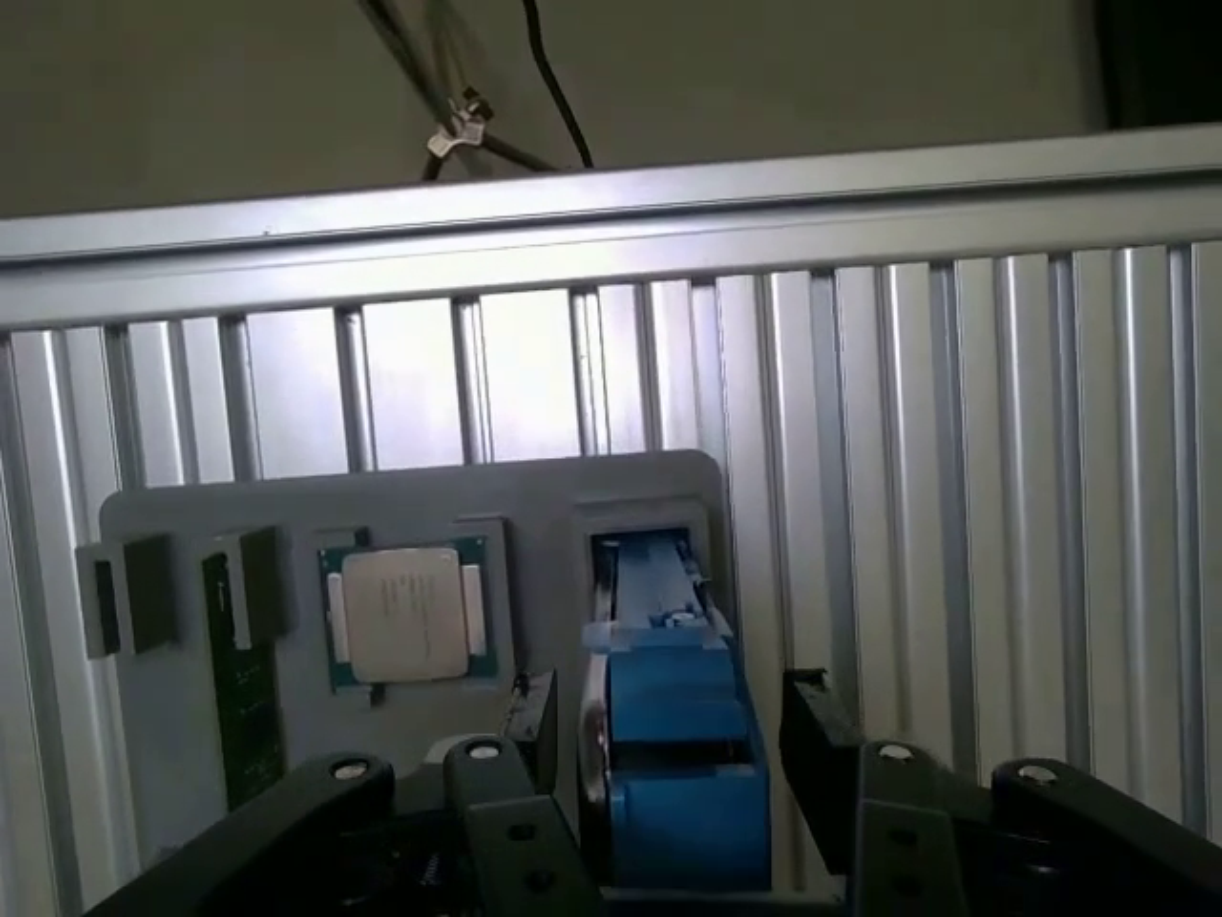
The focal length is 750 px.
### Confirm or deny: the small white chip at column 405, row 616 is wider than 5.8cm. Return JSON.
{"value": false}

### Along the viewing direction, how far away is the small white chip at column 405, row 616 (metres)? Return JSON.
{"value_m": 0.233}

